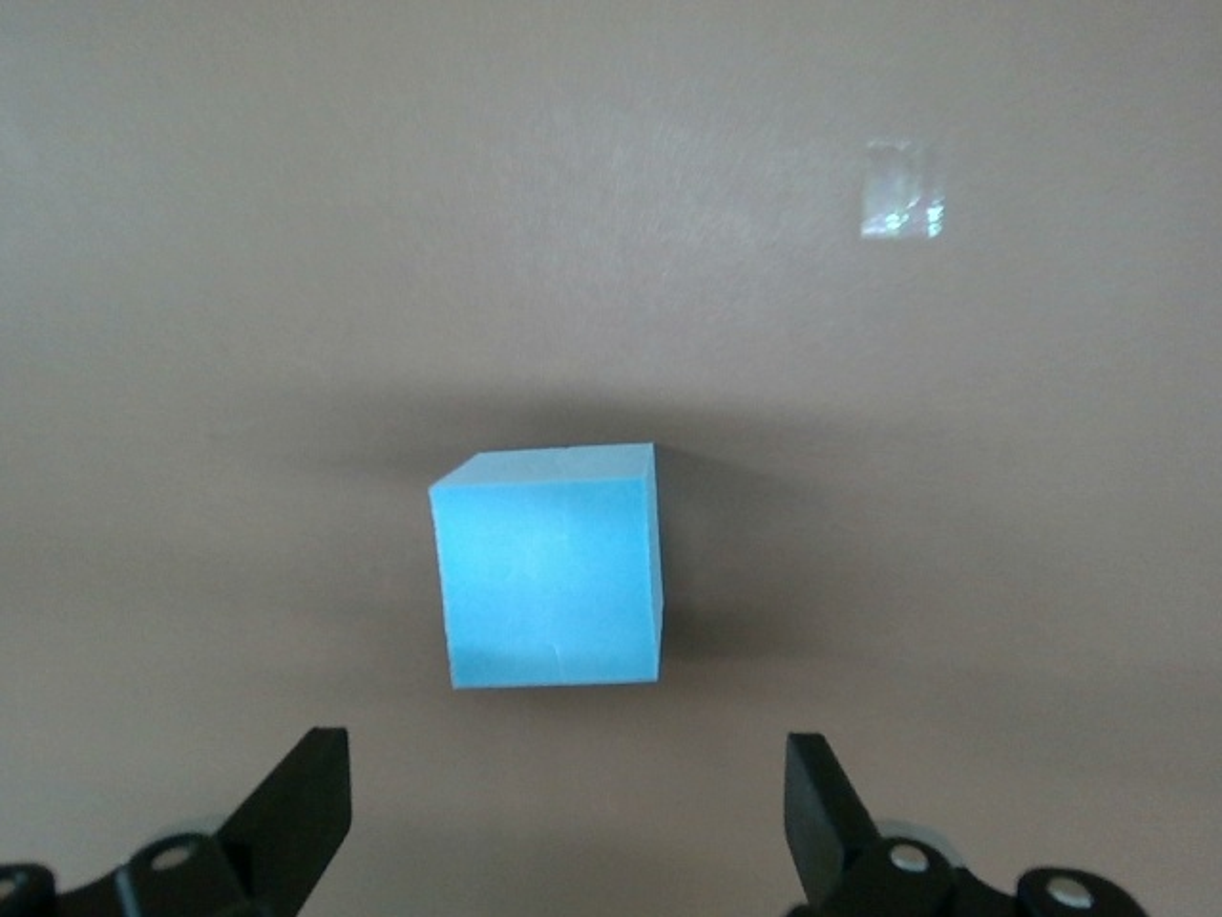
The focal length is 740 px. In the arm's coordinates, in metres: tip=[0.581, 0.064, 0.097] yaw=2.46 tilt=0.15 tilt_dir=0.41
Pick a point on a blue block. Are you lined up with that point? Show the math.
Blue block: pixel (548, 562)
Going straight down, the gripper lands at: (590, 655)
Offset right in the image ≈ -0.011 m
Offset up in the image ≈ 0.027 m
Image right, in the arm's axes = (cos(yaw), sin(yaw)) = (cos(2.46), sin(2.46)) = (-0.777, 0.630)
Image up, in the arm's axes = (-sin(yaw), cos(yaw)) = (-0.630, -0.777)
Move = offset right · image right + offset up · image up = -0.011 · (-0.777, 0.630) + 0.027 · (-0.630, -0.777) = (-0.008, -0.028) m
New position = tip + move = (0.581, 0.064) + (-0.008, -0.028) = (0.573, 0.036) m
Length of the move = √((-0.008)² + (-0.028)²) = 0.029 m
Lined up (within 0.02 m)? 0.029 ≥ 0.02, so no
